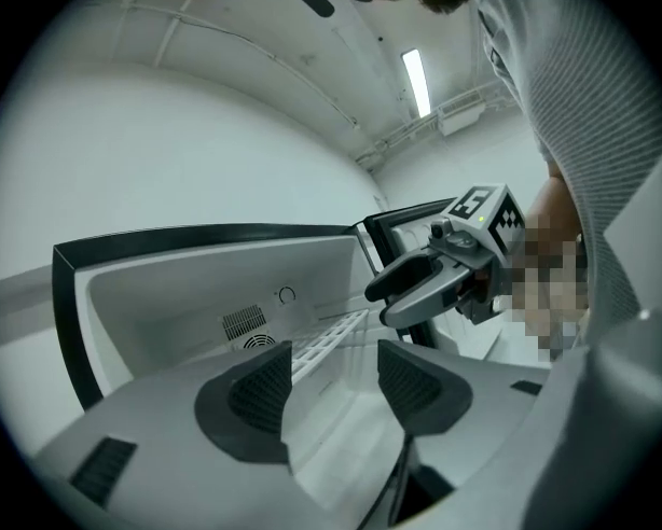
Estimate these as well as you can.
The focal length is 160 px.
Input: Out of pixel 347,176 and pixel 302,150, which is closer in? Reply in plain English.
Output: Pixel 302,150 is nearer.
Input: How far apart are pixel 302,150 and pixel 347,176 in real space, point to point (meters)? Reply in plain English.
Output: About 0.93m apart.
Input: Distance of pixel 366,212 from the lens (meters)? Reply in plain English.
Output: 2.25m.
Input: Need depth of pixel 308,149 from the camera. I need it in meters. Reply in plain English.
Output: Estimated at 1.67m.
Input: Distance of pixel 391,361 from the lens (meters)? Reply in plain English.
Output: The camera is 0.08m from pixel 391,361.
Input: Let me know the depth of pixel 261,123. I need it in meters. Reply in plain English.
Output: The depth is 1.17m.
